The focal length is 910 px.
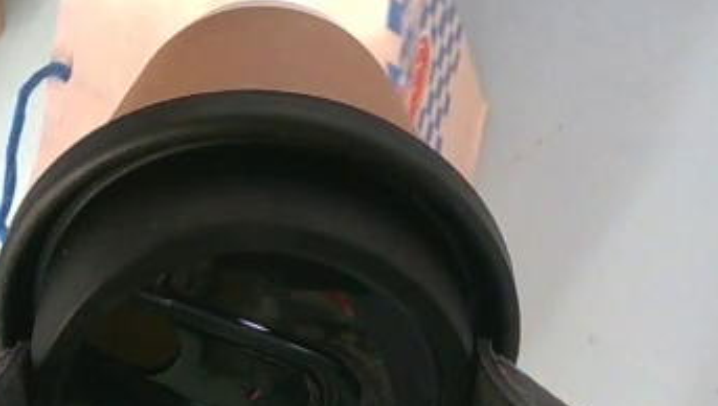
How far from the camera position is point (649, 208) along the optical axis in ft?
1.861

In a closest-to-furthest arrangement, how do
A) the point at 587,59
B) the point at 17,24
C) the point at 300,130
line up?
the point at 300,130 → the point at 587,59 → the point at 17,24

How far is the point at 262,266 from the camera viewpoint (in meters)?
0.132

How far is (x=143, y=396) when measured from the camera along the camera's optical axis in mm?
141

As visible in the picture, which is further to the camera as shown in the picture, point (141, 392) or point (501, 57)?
point (501, 57)

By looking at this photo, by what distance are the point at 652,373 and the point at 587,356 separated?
0.037 m

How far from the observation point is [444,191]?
134 mm

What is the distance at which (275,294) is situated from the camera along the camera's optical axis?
0.134 metres

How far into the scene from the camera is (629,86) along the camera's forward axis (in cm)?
58.5

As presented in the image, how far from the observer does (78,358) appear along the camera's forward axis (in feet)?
0.445

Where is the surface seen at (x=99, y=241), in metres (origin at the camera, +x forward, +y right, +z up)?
(0.127, -0.038, -0.006)

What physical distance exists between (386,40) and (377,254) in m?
0.196

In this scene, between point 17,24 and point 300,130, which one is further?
point 17,24

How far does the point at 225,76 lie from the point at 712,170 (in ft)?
1.556

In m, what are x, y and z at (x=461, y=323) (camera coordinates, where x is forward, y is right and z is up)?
(0.135, 0.015, -0.018)

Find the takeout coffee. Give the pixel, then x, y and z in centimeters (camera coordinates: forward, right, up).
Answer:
(260,371), at (14.1, -1.6, -2.7)

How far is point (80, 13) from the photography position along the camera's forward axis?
0.336 metres

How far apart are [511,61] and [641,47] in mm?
79
